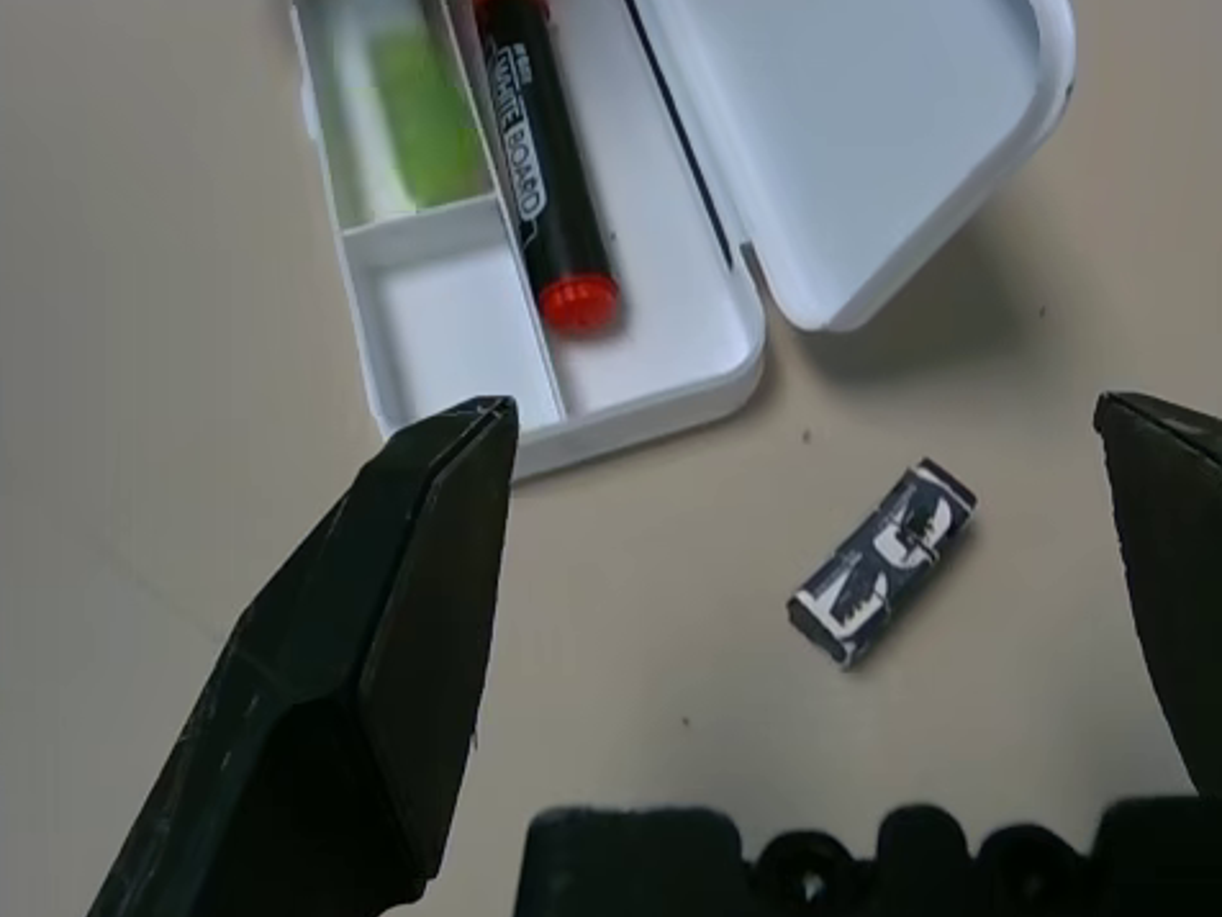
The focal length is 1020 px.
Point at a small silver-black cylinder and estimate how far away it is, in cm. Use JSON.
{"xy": [881, 558], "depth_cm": 20.1}
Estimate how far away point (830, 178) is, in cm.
21.0
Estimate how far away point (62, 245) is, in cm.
23.1
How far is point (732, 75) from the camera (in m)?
0.239
